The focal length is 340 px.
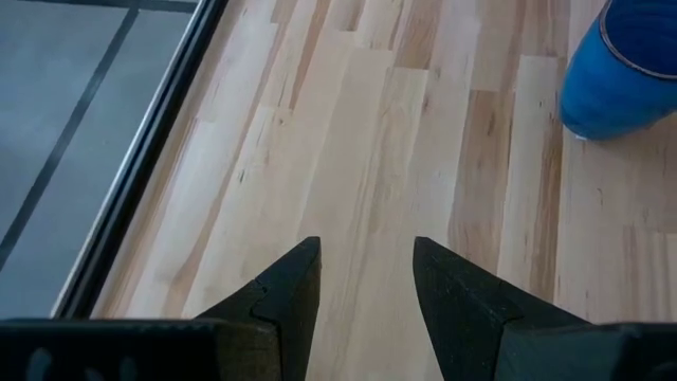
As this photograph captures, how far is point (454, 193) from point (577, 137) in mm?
125

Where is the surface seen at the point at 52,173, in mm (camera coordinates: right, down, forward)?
(-1287, -90, 1511)

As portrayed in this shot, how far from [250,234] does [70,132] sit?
1731mm

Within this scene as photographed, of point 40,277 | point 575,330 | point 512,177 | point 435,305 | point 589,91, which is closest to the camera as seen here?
point 575,330

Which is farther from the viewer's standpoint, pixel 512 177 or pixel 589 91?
pixel 512 177

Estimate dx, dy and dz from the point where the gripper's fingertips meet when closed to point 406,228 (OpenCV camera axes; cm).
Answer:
(4.9, 1.2, 20.1)

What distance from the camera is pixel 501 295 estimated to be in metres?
0.068

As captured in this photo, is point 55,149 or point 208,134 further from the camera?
point 55,149

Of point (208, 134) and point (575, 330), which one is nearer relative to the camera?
point (575, 330)

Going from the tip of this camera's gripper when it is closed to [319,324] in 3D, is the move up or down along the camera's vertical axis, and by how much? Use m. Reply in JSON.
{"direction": "down", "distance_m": 0.094}

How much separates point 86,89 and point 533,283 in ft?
6.699

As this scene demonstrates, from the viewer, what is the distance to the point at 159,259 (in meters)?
0.340

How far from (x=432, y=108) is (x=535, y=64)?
4.51 inches

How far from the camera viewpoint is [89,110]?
159.7 cm

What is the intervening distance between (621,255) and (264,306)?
32.1 centimetres

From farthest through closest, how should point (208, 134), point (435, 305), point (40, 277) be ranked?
1. point (40, 277)
2. point (208, 134)
3. point (435, 305)

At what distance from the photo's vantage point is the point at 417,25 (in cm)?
38.5

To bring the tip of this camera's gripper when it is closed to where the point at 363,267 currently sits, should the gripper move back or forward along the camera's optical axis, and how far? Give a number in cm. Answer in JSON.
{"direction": "forward", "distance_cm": 19.6}

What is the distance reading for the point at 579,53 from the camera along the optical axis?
263mm

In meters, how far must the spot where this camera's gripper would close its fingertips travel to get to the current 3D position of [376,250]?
0.202

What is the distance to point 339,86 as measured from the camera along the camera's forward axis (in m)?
0.375

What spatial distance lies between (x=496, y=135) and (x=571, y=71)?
7.7 centimetres

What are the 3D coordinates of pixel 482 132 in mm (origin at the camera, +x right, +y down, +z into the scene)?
(137, -58, 329)

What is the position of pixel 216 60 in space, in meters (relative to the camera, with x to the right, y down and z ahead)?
(-0.152, -0.162, 0.417)

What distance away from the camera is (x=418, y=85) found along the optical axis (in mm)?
359

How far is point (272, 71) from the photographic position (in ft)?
1.303

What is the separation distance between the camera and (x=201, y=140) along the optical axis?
0.381m
